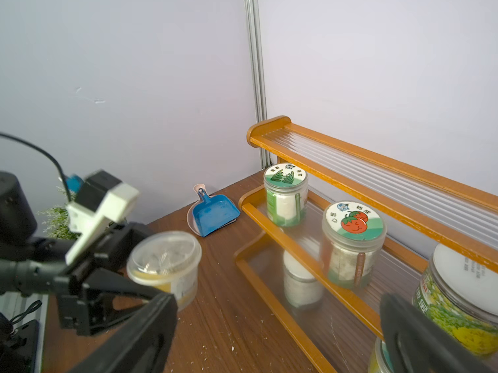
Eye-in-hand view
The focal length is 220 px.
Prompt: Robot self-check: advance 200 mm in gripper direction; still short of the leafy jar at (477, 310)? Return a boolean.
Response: False

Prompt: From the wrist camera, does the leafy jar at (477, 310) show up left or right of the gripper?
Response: Right

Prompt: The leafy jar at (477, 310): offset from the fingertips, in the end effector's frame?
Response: Right by 189 mm / down by 102 mm / forward by 70 mm

